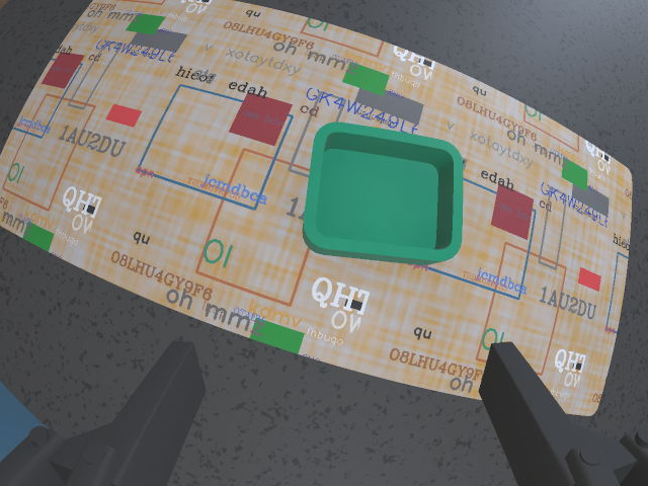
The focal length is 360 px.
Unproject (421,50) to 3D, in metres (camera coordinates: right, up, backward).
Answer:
(0.075, 0.153, -0.250)

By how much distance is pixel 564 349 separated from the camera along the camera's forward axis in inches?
8.82

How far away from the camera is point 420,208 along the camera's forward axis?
226 millimetres

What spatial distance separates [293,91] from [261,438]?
0.754ft

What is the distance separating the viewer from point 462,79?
0.248 meters

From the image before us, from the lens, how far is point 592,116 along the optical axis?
0.852ft

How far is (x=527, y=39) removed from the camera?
0.870 ft

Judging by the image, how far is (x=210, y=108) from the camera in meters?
0.228

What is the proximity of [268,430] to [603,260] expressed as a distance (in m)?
0.290

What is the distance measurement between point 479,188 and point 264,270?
6.15 inches

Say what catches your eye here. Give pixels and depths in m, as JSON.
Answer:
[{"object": "tray", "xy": [383, 195], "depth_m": 0.225}]

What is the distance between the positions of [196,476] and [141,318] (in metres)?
0.110

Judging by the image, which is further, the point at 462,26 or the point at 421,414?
the point at 462,26

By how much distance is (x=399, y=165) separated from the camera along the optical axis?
0.229 m

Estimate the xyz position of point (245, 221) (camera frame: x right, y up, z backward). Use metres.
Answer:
(-0.049, 0.013, -0.219)

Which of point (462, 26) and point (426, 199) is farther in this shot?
point (462, 26)

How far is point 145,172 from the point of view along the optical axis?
0.716ft
